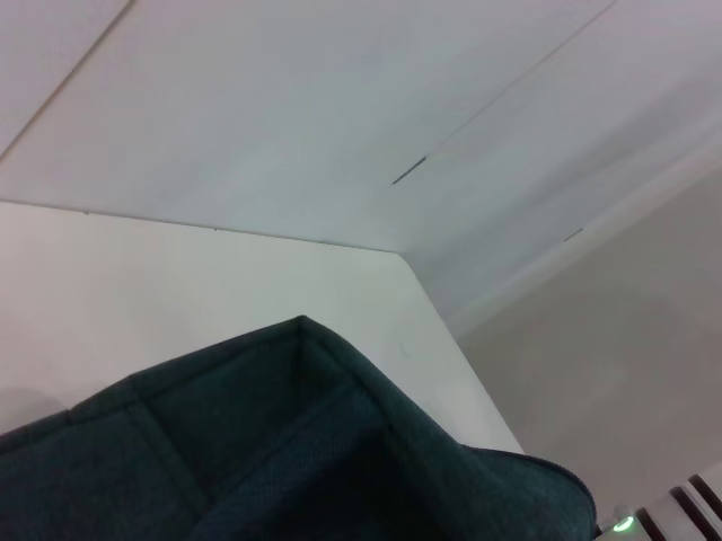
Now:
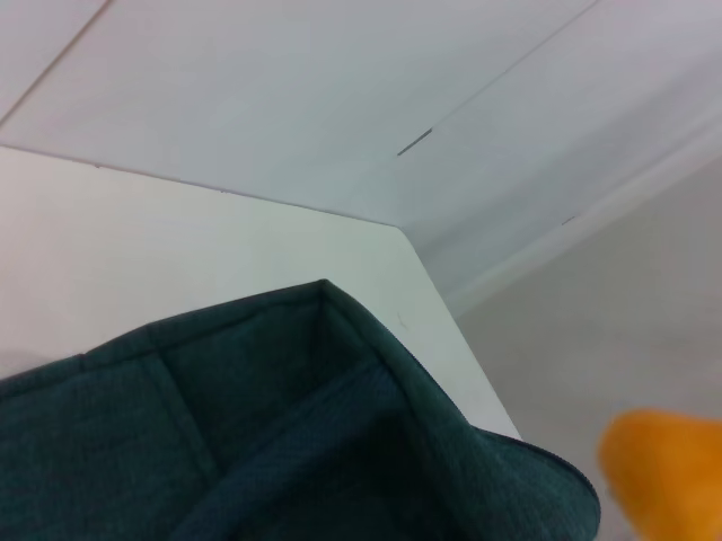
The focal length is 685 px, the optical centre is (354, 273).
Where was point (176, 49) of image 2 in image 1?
[160, 93]
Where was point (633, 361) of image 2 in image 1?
[640, 377]
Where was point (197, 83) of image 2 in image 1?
[184, 125]
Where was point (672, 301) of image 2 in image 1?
[677, 315]
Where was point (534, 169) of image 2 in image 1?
[531, 190]
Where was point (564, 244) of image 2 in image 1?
[565, 260]
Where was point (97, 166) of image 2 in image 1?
[86, 209]
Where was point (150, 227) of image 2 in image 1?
[141, 269]
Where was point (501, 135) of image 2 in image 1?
[495, 159]
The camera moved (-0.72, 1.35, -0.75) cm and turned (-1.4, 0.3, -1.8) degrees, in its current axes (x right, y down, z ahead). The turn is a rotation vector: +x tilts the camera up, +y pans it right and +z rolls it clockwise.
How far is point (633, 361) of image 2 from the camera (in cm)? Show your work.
Same point in image 1: (640, 377)
Lens distortion: small
Without the rotation = (640, 377) rotated by (1.4, -0.3, 1.8) degrees = (632, 369)
Disparity in y = 369 - 361 = 8 px, too small to triangulate
Depth by eye ~ 143.0 cm
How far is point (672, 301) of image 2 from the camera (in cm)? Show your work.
Same point in image 1: (677, 315)
Lens distortion: small
Without the rotation = (677, 315) rotated by (1.4, -0.3, 1.8) degrees = (671, 308)
Disparity in y = 308 - 301 = 7 px, too small to triangulate
Depth by eye ~ 139.9 cm
